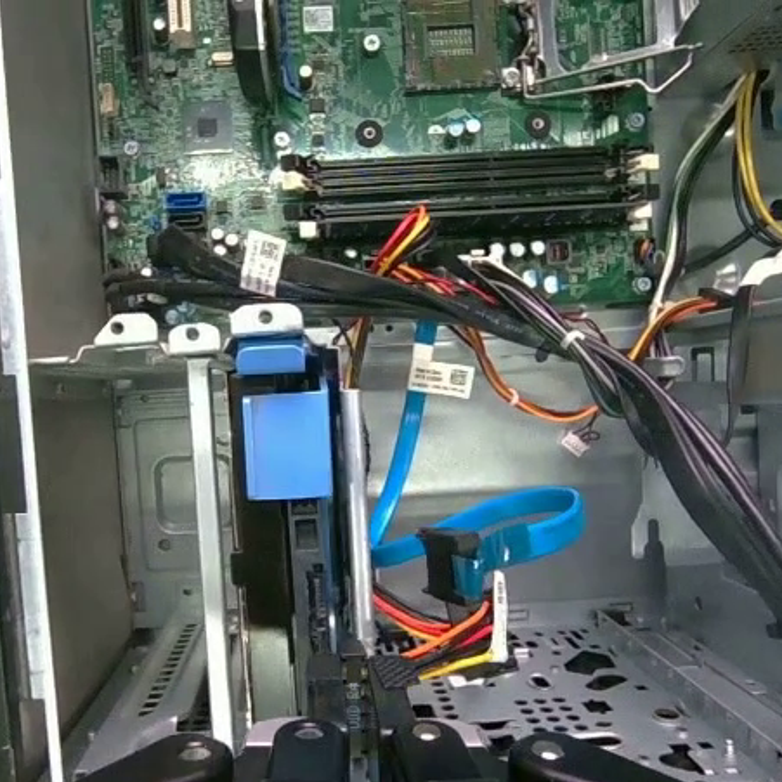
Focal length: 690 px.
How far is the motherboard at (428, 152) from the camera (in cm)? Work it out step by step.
Real size ≈ 23.7 cm
Opposite edges: (99, 152), (649, 152)
Size in the image = 649 − 99 = 550 px
Distance = focal length × real size / size in the image = 690 × 23.7 / 550 = 29.7 cm
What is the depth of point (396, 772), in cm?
10.8
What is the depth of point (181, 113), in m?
0.30
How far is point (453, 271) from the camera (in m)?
0.26
